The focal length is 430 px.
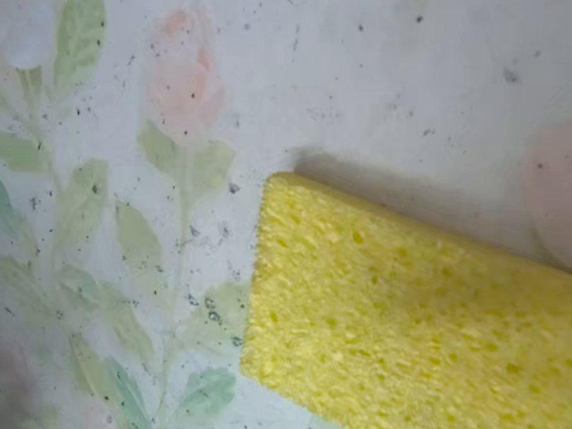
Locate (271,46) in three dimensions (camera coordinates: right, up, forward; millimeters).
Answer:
(-3, 56, 168)

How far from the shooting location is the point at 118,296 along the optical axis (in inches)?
9.36

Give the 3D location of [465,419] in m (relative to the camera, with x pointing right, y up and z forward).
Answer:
(0.055, -0.060, 0.119)

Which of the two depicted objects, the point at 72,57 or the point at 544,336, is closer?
the point at 544,336

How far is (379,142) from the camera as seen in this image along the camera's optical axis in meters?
0.146

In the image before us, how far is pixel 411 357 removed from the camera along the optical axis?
12.8 cm

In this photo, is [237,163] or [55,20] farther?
[55,20]

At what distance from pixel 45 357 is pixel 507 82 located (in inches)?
11.27

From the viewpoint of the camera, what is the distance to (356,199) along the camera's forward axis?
0.465 feet

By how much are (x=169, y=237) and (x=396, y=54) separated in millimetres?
126

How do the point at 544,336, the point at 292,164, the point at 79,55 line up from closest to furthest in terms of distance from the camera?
1. the point at 544,336
2. the point at 292,164
3. the point at 79,55

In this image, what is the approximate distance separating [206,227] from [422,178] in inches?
3.88

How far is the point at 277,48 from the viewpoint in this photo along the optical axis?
6.57 inches

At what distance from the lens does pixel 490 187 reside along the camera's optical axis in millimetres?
124

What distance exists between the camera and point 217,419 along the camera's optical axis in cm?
20.7

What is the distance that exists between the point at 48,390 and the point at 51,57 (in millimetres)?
177

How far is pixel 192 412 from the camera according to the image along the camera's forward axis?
0.217 meters

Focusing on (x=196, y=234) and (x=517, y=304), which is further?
(x=196, y=234)

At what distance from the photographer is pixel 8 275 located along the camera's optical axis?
29.4 cm

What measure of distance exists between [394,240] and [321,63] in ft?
0.216

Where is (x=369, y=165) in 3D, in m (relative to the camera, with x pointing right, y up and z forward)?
(0.030, 0.015, 0.149)

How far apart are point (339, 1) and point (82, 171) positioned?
15.2 cm

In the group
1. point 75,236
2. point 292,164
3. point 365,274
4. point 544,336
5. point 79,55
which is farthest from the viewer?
point 75,236
